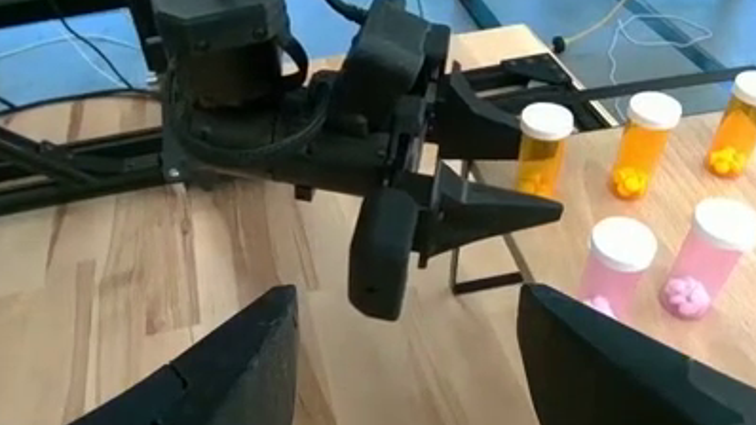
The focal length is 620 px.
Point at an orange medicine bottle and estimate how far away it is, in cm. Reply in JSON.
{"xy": [654, 114], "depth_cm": 32.8}
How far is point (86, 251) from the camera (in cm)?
55.9
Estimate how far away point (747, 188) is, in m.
0.368
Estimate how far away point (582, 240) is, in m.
0.346
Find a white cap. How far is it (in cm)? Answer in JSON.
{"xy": [623, 240], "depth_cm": 26.5}
